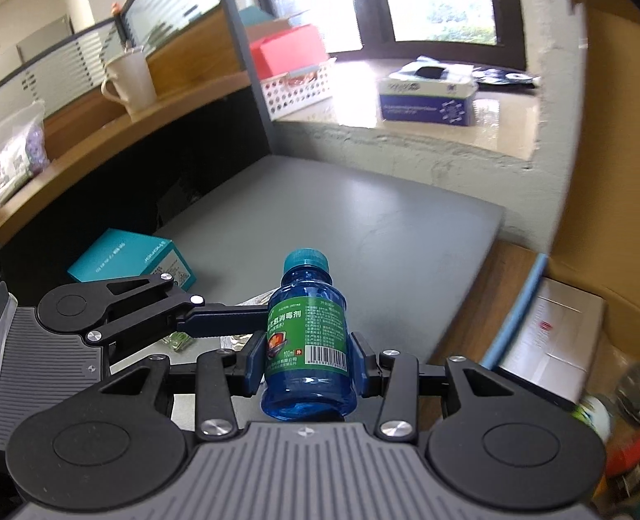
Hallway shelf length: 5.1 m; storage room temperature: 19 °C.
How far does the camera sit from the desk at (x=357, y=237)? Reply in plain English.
It's 299 millimeters away.
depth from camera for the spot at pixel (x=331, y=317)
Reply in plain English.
That's 130 millimeters.
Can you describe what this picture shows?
A black gripper is around a blue plastic item with a green label, with a grey surface, assorted boxes and a window sill behind it.
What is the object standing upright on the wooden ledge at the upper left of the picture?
A white mug
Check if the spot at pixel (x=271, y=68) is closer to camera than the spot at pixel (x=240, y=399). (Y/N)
N.
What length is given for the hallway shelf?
The hallway shelf is listed as 5.1 m long.
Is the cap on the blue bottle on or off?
The cap is on, so the bottle is closed.
